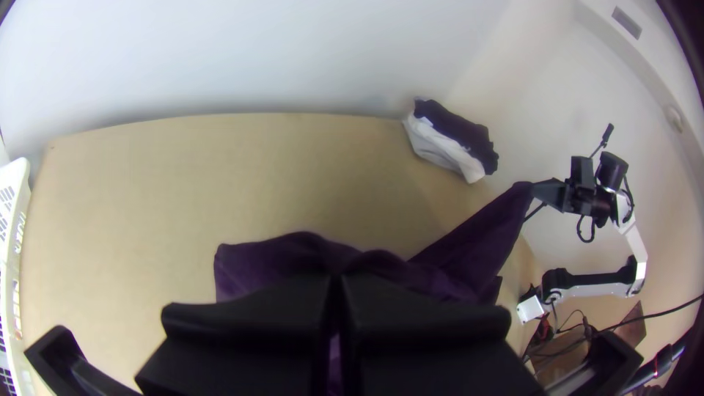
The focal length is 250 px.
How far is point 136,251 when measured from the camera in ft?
0.834

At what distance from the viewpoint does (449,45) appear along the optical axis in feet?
2.627

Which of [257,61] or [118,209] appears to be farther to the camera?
[257,61]

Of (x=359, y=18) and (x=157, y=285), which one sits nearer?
(x=157, y=285)

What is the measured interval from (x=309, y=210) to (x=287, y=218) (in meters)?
0.043

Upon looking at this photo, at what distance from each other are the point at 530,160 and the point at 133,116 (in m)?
2.073

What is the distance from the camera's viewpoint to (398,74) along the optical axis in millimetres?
850

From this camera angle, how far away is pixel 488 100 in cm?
121.2

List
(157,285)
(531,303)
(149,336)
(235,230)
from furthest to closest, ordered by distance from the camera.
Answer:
(531,303) > (235,230) > (157,285) > (149,336)

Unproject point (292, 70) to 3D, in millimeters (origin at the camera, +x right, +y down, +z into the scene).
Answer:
(-123, -395, 672)

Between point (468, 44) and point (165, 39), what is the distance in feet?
3.638

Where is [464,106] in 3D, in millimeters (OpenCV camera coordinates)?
(712, -525, 1179)

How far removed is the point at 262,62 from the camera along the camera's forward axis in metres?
0.609

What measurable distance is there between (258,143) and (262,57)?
31.5cm

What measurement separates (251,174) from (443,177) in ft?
1.677

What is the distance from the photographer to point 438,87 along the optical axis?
997 mm

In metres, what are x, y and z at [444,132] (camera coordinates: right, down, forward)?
(0.317, -0.203, 0.662)

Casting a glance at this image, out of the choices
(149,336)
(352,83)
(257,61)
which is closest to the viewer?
(149,336)

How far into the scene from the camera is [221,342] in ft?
0.124

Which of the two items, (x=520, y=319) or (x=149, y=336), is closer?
(x=149, y=336)

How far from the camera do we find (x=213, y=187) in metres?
0.366

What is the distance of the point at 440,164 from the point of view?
683 mm

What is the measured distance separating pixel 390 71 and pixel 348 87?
175mm
